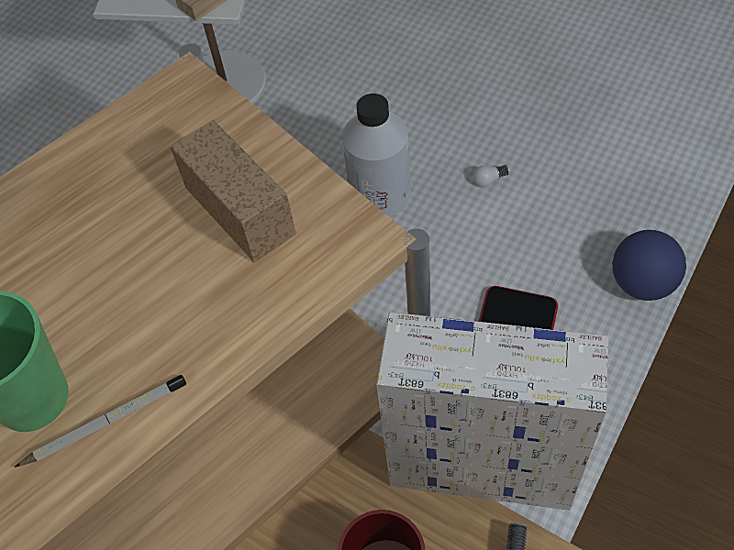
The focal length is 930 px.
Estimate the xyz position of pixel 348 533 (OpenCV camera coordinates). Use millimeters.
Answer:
(-15, 200, 718)

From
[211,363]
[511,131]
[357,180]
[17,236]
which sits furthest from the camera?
[511,131]

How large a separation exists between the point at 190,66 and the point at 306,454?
1.135 feet

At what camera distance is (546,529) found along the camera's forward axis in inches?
30.77

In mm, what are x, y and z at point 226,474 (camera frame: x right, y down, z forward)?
(-123, 174, 808)

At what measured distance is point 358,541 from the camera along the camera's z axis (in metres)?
0.754

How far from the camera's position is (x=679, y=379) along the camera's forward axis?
5.776 feet

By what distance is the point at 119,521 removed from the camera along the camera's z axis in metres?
0.792

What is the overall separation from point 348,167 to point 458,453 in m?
0.330

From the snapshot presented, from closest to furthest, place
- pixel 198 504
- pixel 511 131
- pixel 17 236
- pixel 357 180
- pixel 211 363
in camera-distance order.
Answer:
1. pixel 211 363
2. pixel 17 236
3. pixel 198 504
4. pixel 357 180
5. pixel 511 131

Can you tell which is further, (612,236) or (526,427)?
(612,236)

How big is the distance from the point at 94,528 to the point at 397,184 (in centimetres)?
42.6

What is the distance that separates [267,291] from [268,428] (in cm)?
22.0

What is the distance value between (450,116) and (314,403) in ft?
1.239

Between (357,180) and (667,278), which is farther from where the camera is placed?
(357,180)

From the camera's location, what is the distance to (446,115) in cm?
103.3

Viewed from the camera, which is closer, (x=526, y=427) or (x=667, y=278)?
(x=526, y=427)

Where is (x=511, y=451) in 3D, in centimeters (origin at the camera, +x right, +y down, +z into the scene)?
(10.9, 13.3, 69.8)

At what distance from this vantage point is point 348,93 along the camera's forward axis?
3.480ft

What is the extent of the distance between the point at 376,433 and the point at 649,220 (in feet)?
1.167

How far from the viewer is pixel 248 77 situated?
3.522 feet

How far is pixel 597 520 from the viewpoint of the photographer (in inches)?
64.16

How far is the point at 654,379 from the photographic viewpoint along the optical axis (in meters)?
1.764
